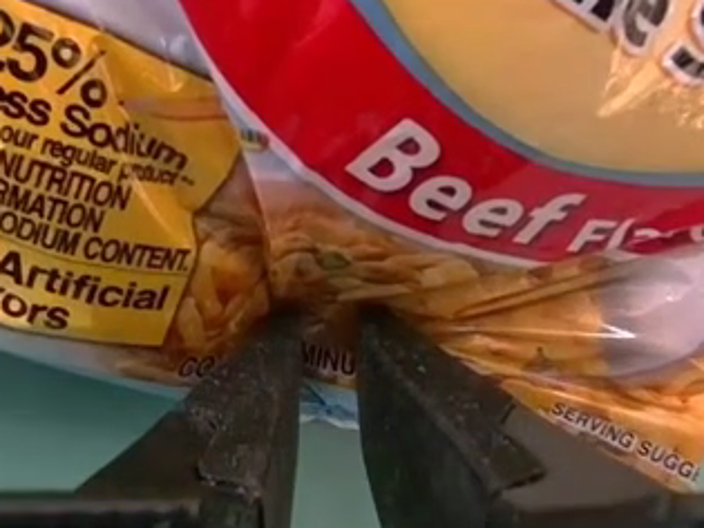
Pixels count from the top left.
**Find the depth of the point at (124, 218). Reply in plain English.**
The depth is 9.0cm.

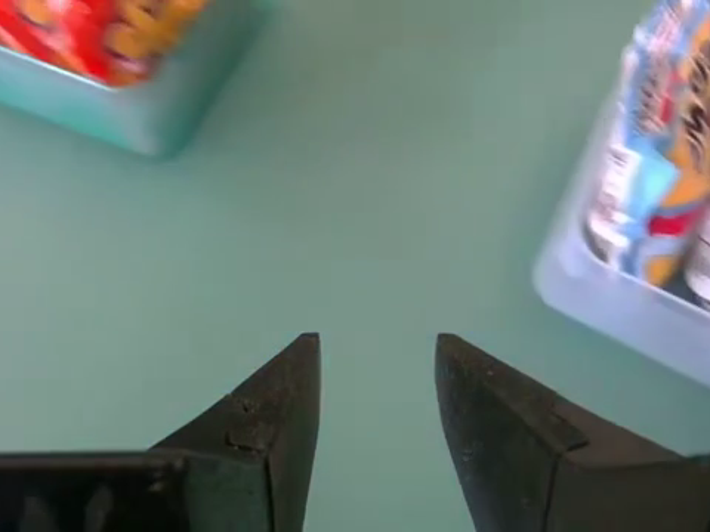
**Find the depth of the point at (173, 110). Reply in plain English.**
The depth is 27.6cm.

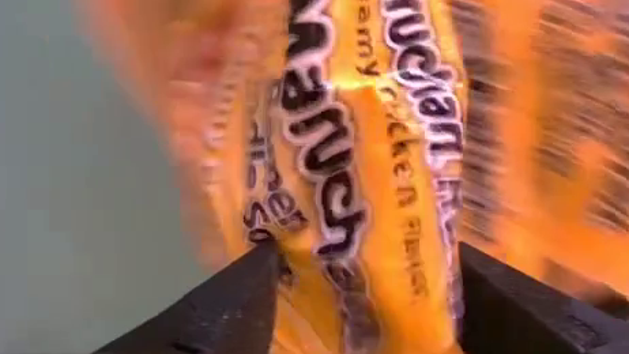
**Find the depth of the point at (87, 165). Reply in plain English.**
The depth is 21.8cm.

